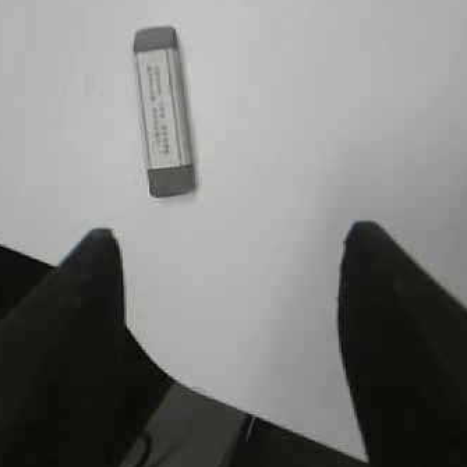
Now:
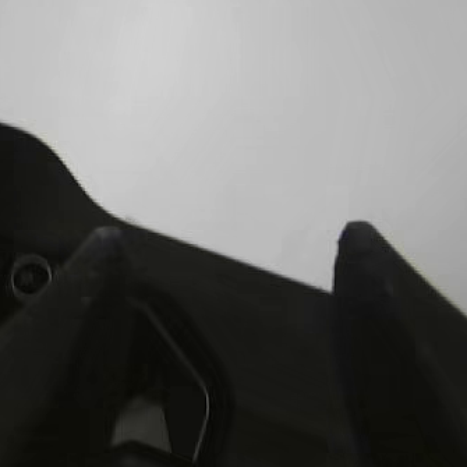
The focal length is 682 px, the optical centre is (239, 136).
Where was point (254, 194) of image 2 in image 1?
hidden
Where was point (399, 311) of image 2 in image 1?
on the gripper
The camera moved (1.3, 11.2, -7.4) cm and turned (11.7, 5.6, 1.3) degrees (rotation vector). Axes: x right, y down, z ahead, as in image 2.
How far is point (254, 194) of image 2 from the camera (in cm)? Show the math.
In image 1: hidden, so can't triangulate
Estimated depth ≈ 30.5 cm
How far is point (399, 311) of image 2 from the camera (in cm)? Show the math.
In image 1: it moves with the camera, so can't triangulate
Estimated depth ≈ 8.9 cm
